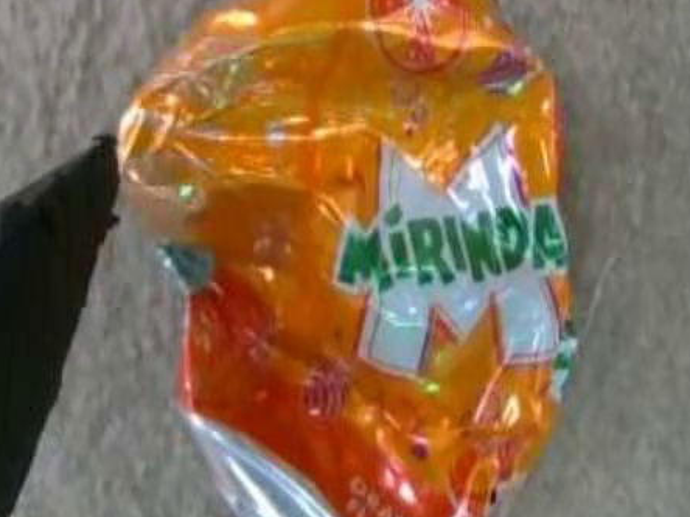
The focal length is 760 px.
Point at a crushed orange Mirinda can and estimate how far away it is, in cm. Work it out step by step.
Position in the image: (342, 152)
Edges: (188, 299), (568, 269)
Size in the image = √((568 - 188)² + (299 - 269)²) = 381 px
True size ≈ 7.0 cm
Distance from the camera = focal length × true size / size in the image = 760 × 7.0 / 381 = 14.0 cm
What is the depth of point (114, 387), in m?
0.190
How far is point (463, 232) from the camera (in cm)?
13.5
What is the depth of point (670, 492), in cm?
16.5
